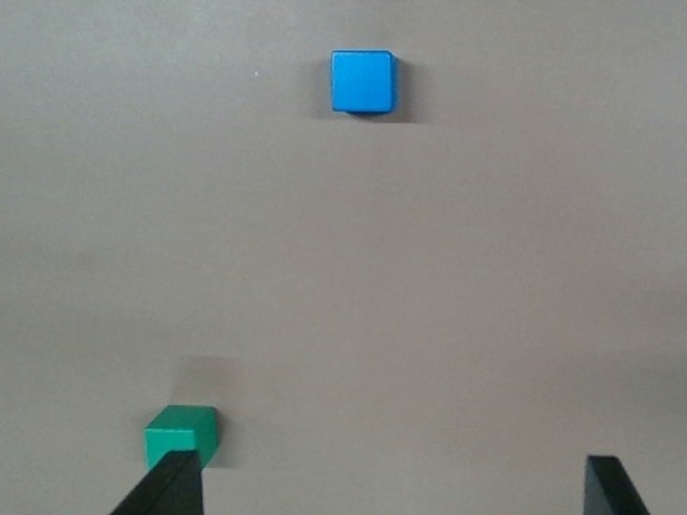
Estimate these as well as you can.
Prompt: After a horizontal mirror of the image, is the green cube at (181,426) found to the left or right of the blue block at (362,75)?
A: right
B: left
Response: A

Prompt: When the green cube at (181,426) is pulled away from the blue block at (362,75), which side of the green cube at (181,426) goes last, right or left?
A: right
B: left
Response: A

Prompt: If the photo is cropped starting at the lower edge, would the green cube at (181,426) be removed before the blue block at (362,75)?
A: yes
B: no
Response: A

